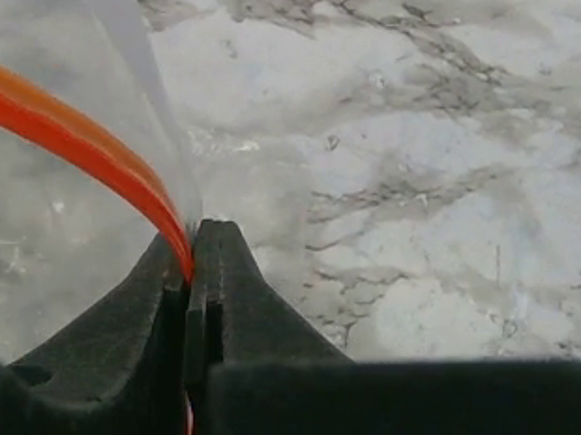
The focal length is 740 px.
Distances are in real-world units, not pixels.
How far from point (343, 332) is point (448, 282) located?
0.063 meters

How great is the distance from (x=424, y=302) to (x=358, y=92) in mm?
120

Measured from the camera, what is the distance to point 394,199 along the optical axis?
0.412m

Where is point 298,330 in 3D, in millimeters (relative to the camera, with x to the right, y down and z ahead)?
(1, 13, 91)

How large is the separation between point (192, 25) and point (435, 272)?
0.193m

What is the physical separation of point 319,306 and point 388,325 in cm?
3.8

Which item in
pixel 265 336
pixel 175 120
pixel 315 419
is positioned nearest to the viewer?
pixel 315 419

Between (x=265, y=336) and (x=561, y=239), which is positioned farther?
(x=561, y=239)

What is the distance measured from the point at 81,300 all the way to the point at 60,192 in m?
0.060

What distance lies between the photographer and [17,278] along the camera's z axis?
15.24 inches

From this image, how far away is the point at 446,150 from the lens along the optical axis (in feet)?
1.370

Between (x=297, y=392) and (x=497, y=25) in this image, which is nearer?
(x=297, y=392)

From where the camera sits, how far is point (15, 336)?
1.259 feet

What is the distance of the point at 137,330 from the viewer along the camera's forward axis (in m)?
0.089

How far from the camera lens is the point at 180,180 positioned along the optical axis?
16.16 inches

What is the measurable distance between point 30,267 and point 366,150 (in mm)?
193

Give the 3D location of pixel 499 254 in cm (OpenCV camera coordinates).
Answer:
(11.3, 1.9, 41.4)

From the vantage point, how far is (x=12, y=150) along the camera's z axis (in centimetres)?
39.4

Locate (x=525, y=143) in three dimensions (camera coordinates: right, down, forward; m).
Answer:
(0.131, -0.042, 0.423)

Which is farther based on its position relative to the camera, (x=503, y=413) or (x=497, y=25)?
(x=497, y=25)

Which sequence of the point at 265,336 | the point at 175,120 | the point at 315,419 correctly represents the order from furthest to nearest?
the point at 175,120 → the point at 265,336 → the point at 315,419

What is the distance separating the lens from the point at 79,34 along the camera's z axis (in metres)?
0.408

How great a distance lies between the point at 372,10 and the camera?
42.3 centimetres
